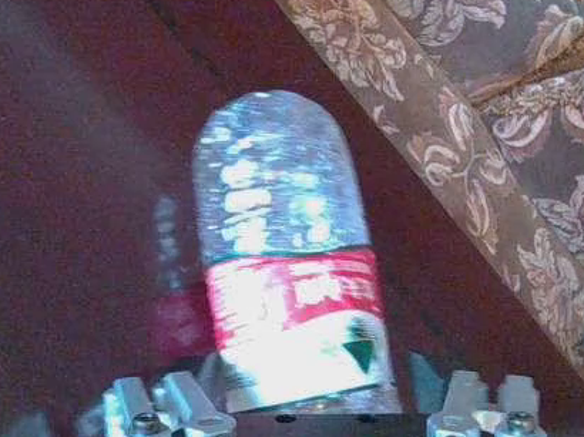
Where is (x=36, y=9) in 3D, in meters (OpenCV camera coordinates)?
(-0.105, -0.086, 0.230)

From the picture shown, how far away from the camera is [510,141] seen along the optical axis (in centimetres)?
120.1

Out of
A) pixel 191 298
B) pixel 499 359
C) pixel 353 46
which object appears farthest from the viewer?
pixel 353 46

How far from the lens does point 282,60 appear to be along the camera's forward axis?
303 mm

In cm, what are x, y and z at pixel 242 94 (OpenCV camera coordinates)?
(-2.4, -6.1, 27.8)

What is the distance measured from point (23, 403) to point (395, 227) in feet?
0.672

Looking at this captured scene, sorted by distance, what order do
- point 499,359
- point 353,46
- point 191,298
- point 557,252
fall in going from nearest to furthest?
point 191,298 → point 499,359 → point 353,46 → point 557,252

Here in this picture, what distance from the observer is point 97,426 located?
18.7cm

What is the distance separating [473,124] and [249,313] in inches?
43.76

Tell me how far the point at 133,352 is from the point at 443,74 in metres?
1.120

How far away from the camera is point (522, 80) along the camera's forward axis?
3.925ft

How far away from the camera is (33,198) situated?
0.665 feet

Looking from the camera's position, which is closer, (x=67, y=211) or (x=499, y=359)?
(x=67, y=211)

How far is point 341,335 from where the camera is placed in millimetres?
183

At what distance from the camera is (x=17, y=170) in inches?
7.99

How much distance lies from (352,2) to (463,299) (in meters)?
0.906

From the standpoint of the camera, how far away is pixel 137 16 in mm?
257

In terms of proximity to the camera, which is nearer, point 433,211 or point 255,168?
point 255,168

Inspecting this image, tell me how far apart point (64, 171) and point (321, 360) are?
4.72 inches

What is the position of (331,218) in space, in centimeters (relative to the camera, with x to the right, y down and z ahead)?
(1.4, 0.0, 20.6)

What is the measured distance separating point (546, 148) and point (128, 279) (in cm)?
113.5

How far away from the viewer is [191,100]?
258 millimetres
